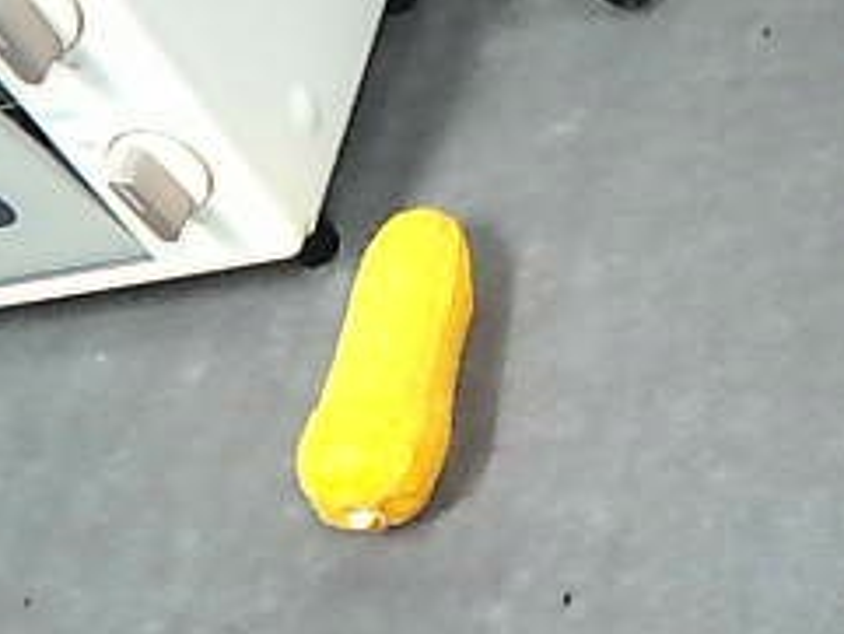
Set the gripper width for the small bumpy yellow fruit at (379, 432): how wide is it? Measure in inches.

1.6 inches

